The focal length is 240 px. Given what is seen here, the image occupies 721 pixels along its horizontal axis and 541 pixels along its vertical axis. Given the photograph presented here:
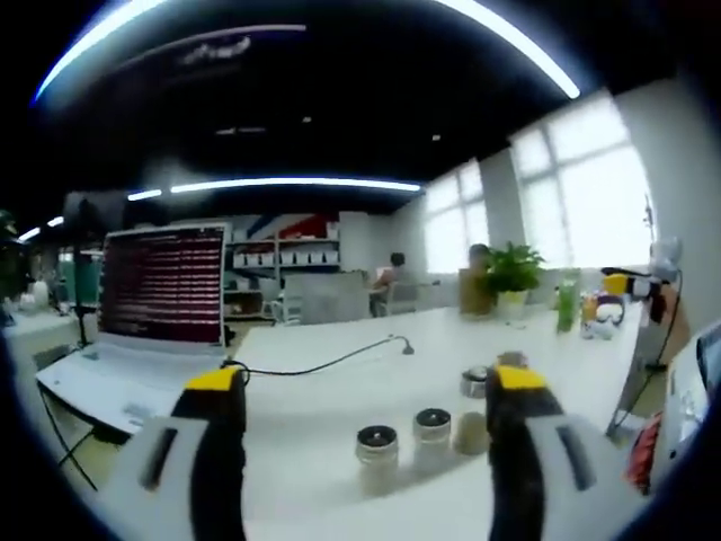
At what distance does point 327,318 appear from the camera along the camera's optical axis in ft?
5.50

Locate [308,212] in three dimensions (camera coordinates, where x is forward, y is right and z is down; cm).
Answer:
(541.8, -141.2, -131.5)

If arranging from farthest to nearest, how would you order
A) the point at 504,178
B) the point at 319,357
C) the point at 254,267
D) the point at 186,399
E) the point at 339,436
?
the point at 254,267, the point at 504,178, the point at 319,357, the point at 339,436, the point at 186,399

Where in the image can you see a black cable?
(292, 373)

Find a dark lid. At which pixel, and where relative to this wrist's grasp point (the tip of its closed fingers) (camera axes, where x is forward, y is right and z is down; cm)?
[376,435], offset (7.5, 1.3, 12.5)

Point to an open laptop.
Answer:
(158, 295)

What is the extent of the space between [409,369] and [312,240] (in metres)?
4.97

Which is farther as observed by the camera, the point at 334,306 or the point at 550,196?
the point at 550,196

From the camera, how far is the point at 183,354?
0.996ft

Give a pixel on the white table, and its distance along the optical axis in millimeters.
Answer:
[338, 417], 359 millimeters

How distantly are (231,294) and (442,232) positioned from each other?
4602 millimetres

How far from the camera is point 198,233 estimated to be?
0.37 m

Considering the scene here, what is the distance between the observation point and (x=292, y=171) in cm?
358.6

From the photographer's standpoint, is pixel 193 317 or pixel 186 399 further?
pixel 193 317

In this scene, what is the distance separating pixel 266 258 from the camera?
16.249 ft

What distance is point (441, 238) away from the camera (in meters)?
4.21

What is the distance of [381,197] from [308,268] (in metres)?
2.49

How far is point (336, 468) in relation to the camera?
226mm

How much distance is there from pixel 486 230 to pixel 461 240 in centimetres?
59.5

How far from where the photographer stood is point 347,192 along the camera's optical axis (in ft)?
17.18

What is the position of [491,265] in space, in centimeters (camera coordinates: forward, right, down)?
(103.3, 60.9, -0.9)
